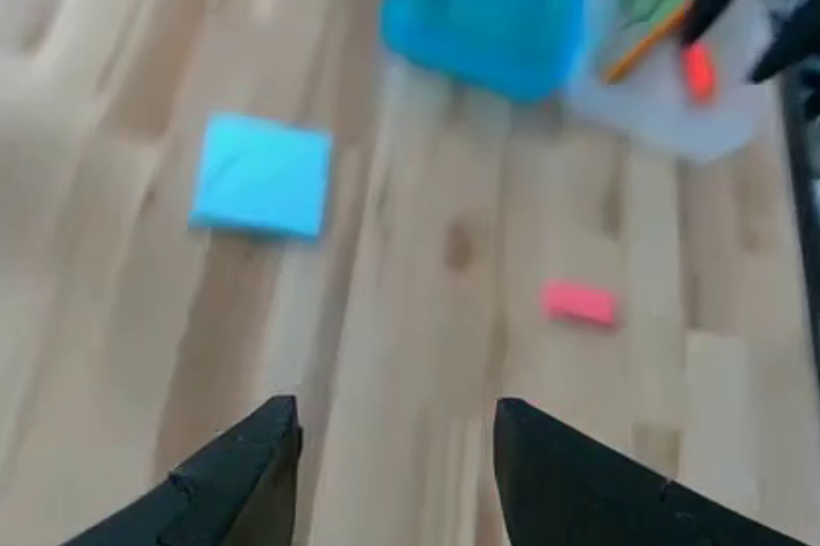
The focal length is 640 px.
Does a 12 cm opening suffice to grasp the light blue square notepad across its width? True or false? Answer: true
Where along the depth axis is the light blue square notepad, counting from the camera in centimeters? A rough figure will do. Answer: 40 cm
